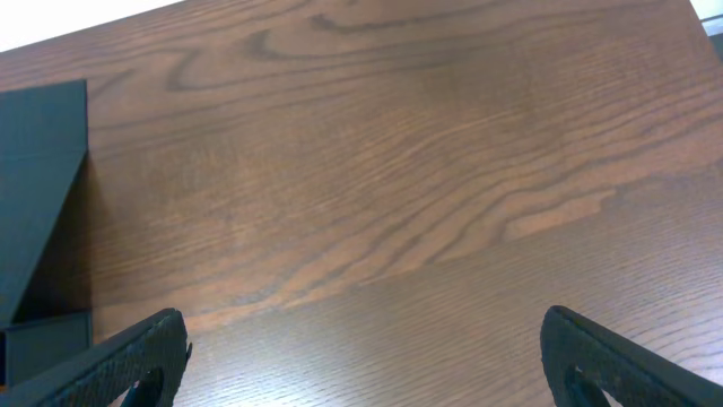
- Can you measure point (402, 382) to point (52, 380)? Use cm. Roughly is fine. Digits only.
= 32
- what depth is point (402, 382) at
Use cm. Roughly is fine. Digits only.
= 33
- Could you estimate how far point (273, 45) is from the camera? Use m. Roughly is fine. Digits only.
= 0.39
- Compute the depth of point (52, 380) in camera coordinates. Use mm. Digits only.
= 63
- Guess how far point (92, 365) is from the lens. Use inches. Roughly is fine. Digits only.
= 3
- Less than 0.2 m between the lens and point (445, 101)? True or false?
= False
